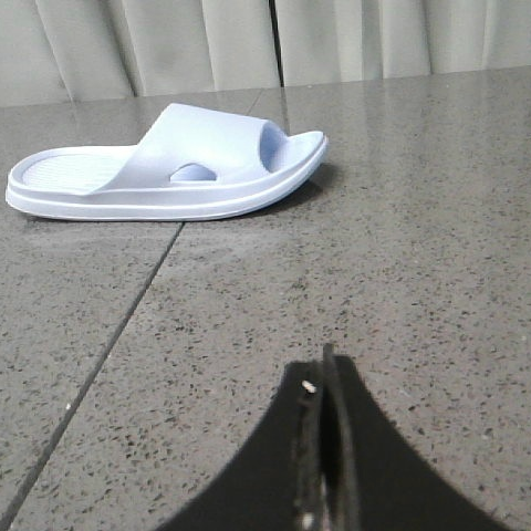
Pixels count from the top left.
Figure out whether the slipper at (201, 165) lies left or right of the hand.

Left

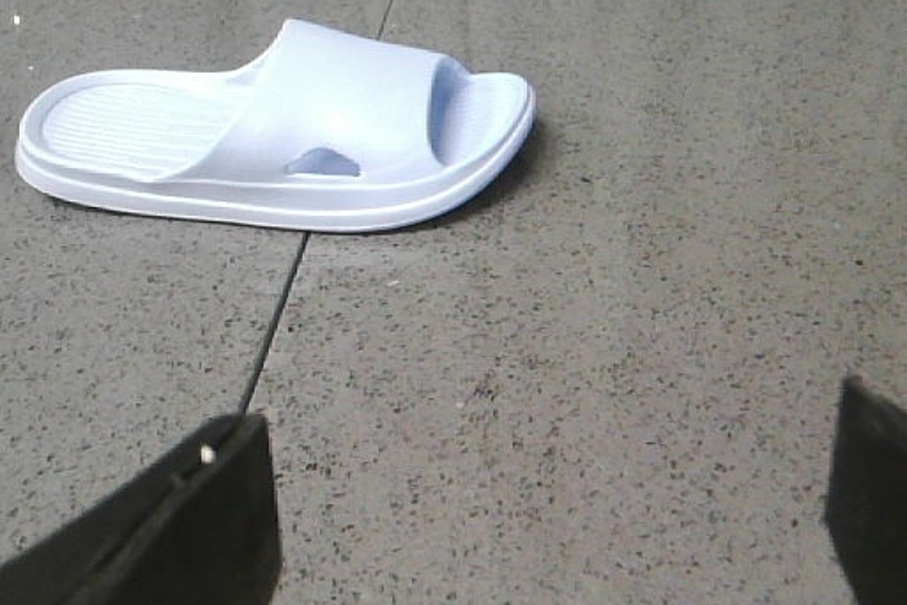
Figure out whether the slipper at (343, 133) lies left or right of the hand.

Left

